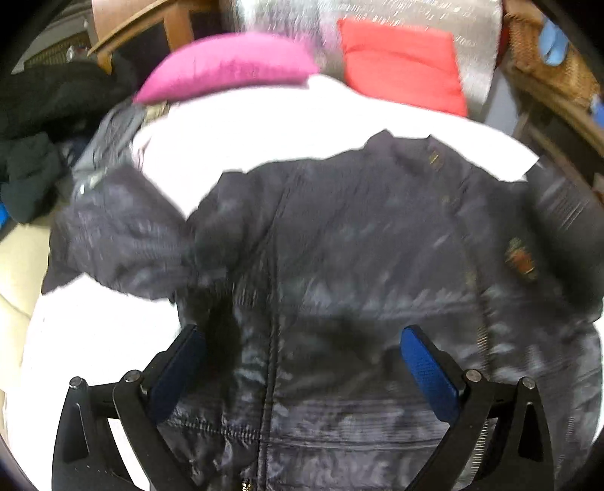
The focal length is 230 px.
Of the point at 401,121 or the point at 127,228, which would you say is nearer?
the point at 127,228

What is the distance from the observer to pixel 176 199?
30.0 centimetres

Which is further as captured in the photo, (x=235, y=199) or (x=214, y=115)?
(x=214, y=115)

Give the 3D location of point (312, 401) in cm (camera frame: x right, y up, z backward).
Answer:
(0.8, -9.5, -13.4)

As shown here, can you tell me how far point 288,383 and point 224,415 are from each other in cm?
5.1

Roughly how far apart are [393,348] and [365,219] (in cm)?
11.7

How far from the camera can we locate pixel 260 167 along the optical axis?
0.26m

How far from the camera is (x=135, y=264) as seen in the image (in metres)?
0.17

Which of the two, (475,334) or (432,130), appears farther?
(432,130)

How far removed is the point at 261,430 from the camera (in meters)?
0.12

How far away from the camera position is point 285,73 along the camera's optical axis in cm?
32.4

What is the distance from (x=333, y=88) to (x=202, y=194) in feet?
1.17

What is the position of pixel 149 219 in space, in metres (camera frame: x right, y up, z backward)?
(-0.132, 0.035, -0.171)

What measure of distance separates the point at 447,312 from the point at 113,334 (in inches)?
12.89

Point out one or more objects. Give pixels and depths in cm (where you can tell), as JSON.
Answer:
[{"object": "dark quilted jacket", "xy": [339, 246], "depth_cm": 19.5}, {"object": "white sheet", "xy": [264, 128], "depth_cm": 38.1}, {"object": "pink cushion", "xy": [234, 64], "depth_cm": 30.1}, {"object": "red cushion", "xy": [399, 64]}]

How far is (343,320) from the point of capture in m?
0.16

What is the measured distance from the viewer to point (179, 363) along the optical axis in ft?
0.27

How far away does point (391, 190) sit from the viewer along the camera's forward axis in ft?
0.75
